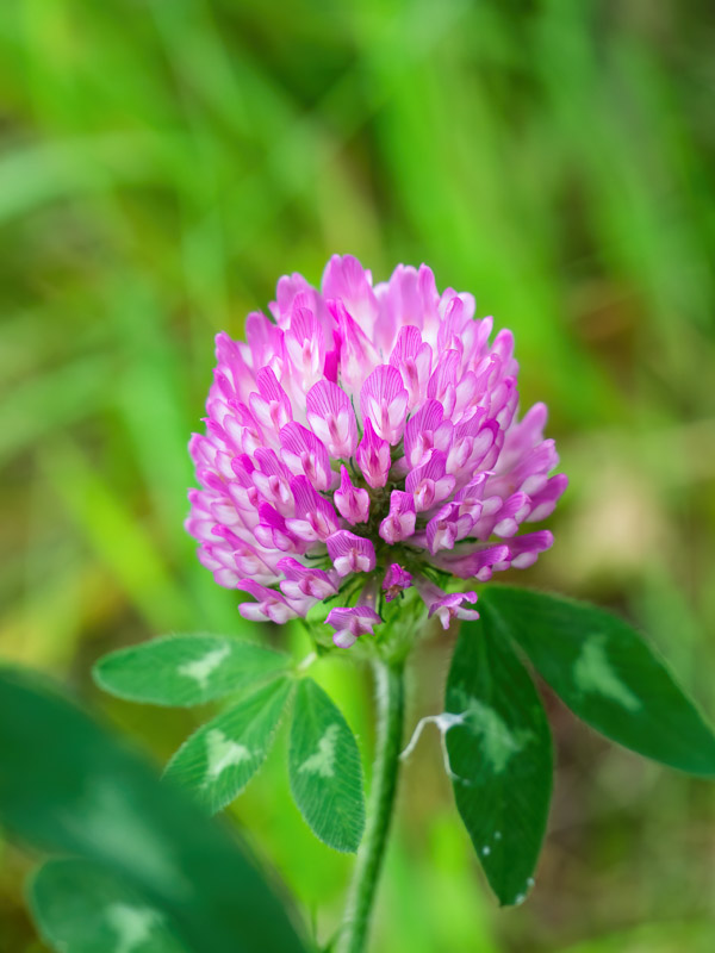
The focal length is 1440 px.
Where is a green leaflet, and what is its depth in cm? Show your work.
Location: (498, 757)
Edge pixels: (482, 623), (517, 902)
Apparent span = √((517 - 482)² + (902 - 623)²) = 281 px
Physical span ≈ 2.1 cm
Distance = focal length × physical span / apparent span = 1440 × 2.1 / 281 = 10.8 cm
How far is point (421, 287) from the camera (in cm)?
11.4
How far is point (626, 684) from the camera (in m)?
0.114
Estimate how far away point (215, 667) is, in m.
0.117
